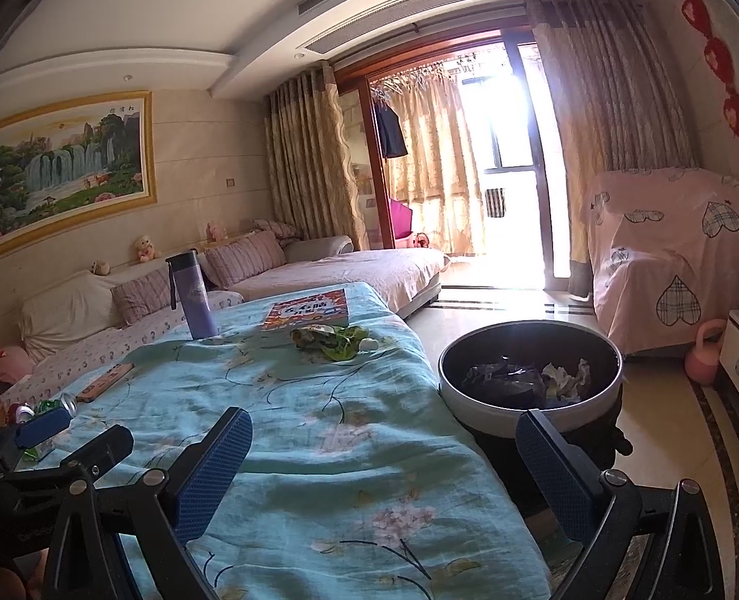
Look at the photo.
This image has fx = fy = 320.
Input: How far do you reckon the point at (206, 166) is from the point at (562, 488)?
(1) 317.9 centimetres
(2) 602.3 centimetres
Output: (1) 317.9 centimetres
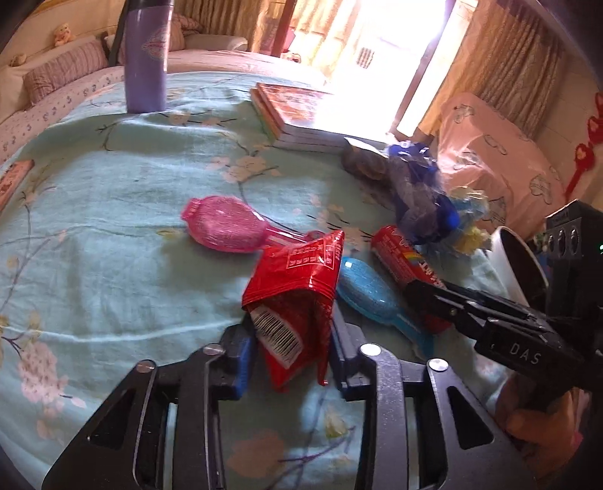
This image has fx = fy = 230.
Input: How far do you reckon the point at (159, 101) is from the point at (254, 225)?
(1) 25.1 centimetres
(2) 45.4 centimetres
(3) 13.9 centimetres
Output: (1) 25.1 centimetres
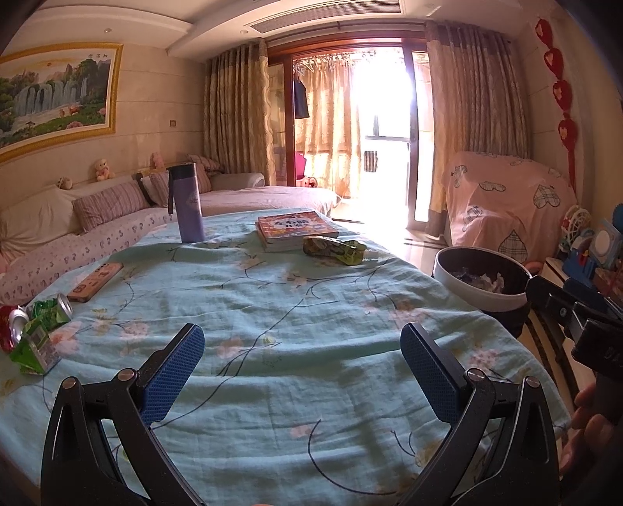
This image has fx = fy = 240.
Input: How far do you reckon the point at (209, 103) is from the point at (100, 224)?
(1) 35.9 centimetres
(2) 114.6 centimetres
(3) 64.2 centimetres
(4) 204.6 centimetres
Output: (4) 204.6 centimetres
